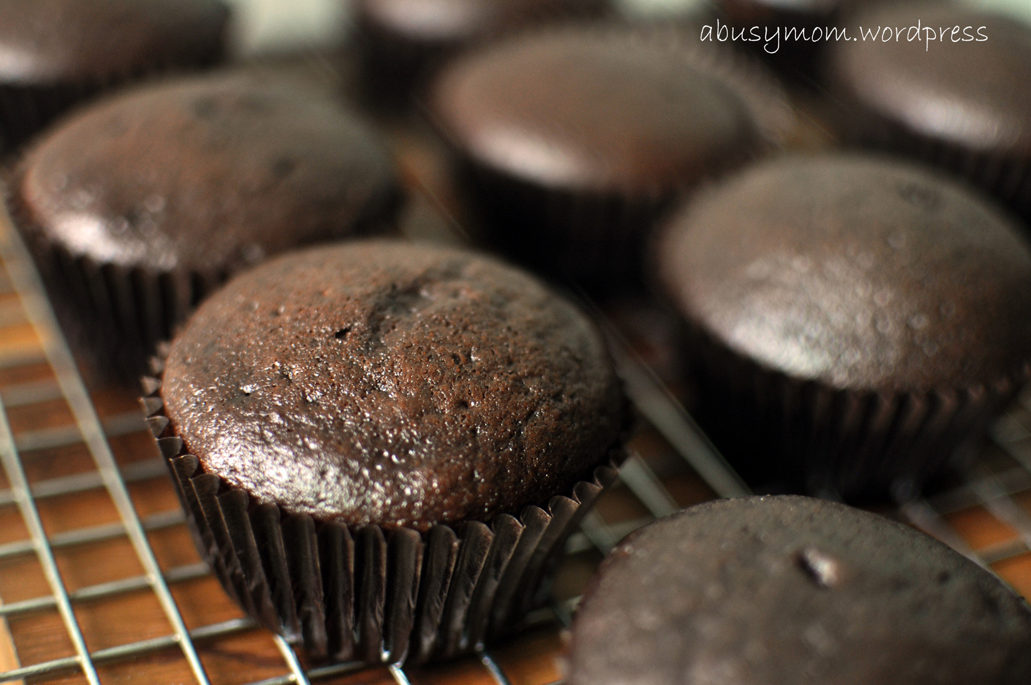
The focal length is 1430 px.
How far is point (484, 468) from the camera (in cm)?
20.3
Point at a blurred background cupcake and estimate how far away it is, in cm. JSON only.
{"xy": [192, 196], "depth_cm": 24.8}
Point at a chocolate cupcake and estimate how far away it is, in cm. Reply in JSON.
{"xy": [388, 443], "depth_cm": 20.1}
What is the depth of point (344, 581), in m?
0.208
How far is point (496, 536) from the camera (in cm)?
20.4
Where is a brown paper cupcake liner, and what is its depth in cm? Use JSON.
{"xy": [369, 566], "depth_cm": 20.5}
